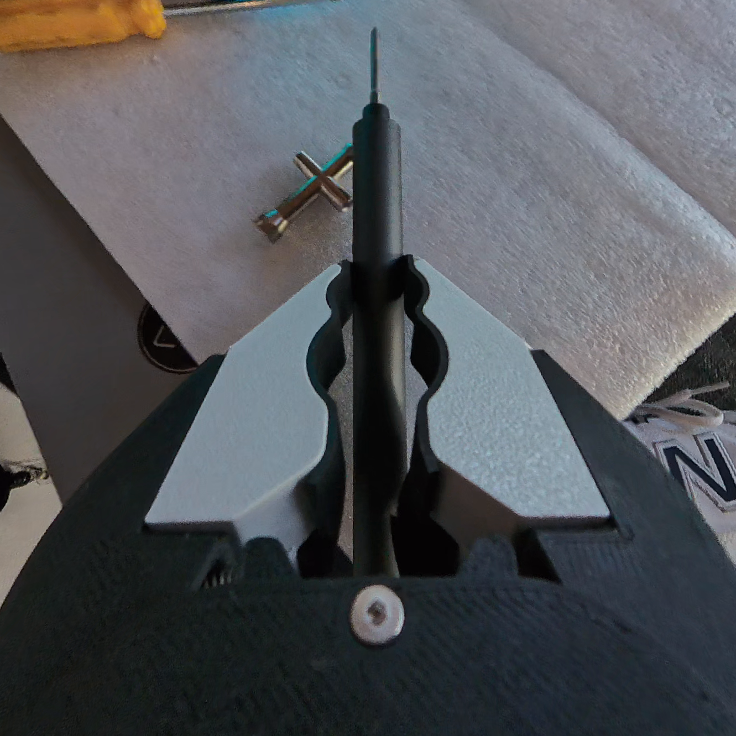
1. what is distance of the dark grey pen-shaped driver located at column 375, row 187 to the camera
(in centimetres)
Around 13.4 cm.
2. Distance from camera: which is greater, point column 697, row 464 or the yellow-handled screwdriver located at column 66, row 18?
Point column 697, row 464.
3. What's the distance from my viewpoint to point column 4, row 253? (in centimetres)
Around 17.2 cm.
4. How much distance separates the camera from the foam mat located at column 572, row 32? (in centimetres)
Around 15.8 cm.
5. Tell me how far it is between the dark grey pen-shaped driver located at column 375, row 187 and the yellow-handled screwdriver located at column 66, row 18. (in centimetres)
Around 14.2 cm.
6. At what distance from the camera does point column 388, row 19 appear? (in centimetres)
Around 16.4 cm.
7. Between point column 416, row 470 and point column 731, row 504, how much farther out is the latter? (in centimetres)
Around 16.7 cm.
